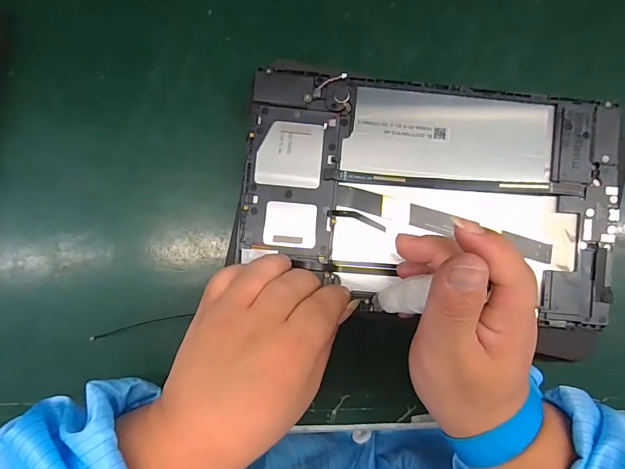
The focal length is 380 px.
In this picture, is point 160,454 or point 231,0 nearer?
point 160,454

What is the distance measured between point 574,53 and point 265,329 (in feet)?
0.952

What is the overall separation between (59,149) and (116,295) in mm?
107

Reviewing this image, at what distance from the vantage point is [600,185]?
238 mm

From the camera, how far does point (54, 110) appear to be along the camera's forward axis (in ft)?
0.958

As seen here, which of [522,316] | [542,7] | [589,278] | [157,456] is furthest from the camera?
[542,7]

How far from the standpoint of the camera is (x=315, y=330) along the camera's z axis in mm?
193

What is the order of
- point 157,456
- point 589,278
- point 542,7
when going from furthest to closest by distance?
point 542,7 → point 589,278 → point 157,456

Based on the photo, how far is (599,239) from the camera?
233 mm

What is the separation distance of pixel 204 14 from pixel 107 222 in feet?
0.531

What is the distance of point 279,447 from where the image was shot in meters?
0.303

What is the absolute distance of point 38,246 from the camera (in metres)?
0.285

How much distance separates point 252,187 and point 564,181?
202 mm

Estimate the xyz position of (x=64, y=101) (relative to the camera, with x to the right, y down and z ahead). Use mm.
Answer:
(-168, -90, 293)

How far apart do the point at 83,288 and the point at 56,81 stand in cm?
14.3

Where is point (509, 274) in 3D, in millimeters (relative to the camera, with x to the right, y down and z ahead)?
(85, 17, 155)

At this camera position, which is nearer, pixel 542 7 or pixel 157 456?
pixel 157 456

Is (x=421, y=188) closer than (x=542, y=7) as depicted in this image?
Yes

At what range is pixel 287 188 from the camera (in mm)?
254

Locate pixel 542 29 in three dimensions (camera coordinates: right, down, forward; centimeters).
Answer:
(16.9, -14.9, 27.9)

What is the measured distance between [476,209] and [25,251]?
308 mm

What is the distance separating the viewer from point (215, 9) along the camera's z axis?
11.70 inches

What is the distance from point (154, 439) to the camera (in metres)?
0.184
